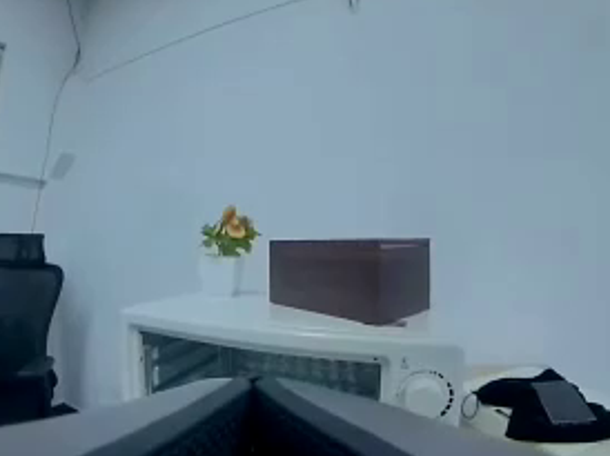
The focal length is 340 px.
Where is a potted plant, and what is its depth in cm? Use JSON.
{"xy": [230, 239], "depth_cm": 56.2}
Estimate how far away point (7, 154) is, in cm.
158.0
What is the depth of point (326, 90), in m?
1.187
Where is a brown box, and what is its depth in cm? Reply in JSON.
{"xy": [370, 283], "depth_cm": 36.4}
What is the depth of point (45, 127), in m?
1.765
